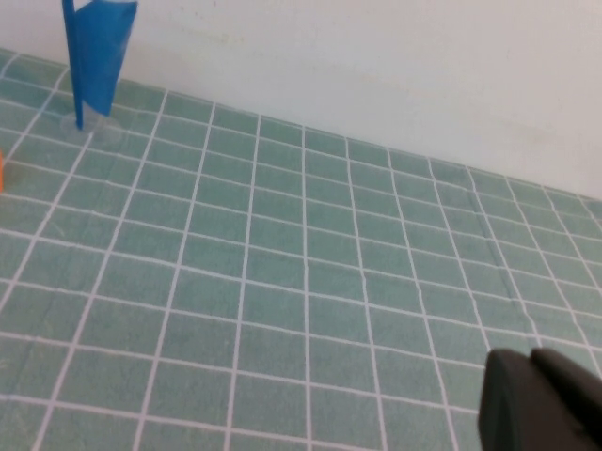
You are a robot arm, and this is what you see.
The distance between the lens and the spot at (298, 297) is 41 cm.
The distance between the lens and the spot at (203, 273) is 40 cm.
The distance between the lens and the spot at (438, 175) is 61 cm.
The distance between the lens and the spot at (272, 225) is 47 cm.
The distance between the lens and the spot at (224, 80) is 57 cm.
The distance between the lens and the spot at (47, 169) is 44 cm.
